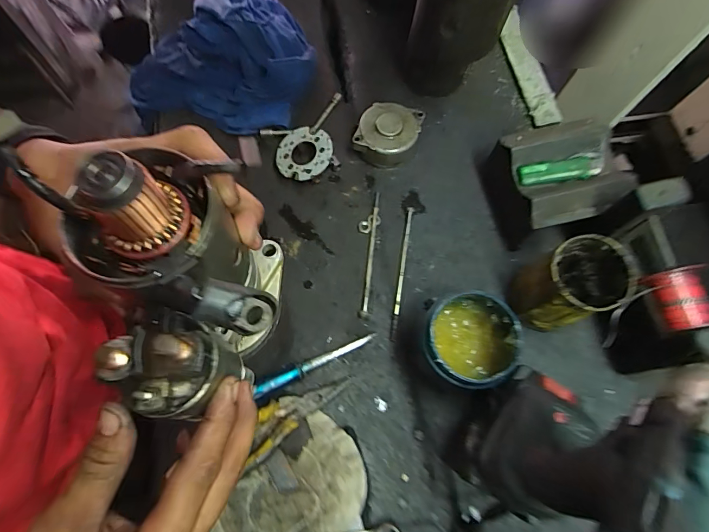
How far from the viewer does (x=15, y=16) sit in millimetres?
1216

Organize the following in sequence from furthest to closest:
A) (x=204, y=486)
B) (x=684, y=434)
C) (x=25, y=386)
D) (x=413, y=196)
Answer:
(x=413, y=196) > (x=25, y=386) > (x=204, y=486) > (x=684, y=434)

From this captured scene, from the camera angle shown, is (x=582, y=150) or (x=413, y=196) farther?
(x=413, y=196)

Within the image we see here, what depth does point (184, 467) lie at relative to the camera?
0.684 feet

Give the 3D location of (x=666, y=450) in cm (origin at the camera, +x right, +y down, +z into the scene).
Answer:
(14.0, 8.3, 18.9)

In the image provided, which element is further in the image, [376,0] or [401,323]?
[376,0]

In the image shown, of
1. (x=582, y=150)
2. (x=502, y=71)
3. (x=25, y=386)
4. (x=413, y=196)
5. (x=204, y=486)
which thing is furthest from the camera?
(x=502, y=71)

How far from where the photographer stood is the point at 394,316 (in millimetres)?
486

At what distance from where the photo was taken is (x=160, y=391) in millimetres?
197

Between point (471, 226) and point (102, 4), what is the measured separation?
1753mm

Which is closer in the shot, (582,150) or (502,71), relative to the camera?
(582,150)

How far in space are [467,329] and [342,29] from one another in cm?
51.6

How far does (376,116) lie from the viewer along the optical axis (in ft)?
1.753

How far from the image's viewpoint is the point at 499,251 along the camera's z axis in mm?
516

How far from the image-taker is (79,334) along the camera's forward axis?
1.566ft

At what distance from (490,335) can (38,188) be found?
15.76 inches

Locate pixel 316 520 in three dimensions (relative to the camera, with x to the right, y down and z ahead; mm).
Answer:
(-38, 251, 399)

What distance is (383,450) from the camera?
43.9 centimetres

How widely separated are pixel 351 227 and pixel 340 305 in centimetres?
10.2

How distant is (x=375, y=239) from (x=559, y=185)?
8.44 inches

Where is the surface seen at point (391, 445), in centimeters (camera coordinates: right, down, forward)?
(3.9, 19.5, 44.2)

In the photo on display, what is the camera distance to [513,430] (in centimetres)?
33.1

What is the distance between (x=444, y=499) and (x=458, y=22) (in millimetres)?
468
